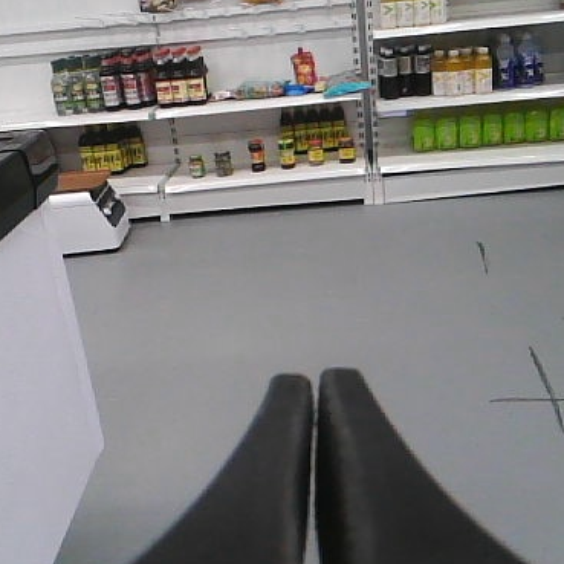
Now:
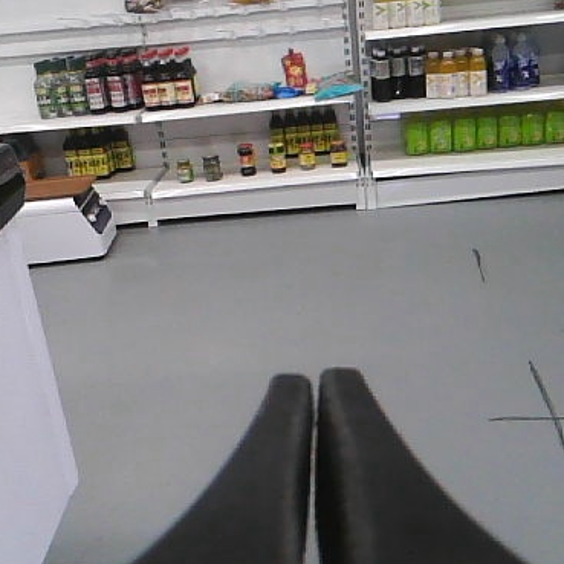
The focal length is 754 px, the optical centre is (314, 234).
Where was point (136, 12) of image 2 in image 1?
[150, 12]
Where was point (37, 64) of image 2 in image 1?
[54, 63]
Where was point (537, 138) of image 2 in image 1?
[541, 135]
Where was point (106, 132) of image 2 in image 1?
[120, 128]
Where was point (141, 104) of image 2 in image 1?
[154, 101]
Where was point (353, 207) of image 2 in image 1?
[361, 202]
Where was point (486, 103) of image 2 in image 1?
[491, 100]
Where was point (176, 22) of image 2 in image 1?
[189, 21]
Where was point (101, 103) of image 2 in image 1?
[116, 100]
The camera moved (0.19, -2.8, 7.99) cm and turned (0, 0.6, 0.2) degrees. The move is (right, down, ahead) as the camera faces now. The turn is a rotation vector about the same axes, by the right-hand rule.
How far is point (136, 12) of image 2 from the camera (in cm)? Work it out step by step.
Match in image 1: (150, 12)
Lens distortion: small
With the camera's turn undone = (150, 12) rotated by (0, -0.6, -0.2) degrees = (141, 12)
Parallax in x = 141 - 136 = 5 px, too small to triangulate
Depth by eye ≈ 328.9 cm
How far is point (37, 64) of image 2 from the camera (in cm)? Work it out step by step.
Match in image 1: (54, 63)
Lens distortion: small
With the camera's turn undone = (54, 63) rotated by (0, -0.6, -0.2) degrees = (45, 63)
Parallax in x = 45 - 37 = 8 px, too small to triangulate
Depth by eye ≈ 326.8 cm
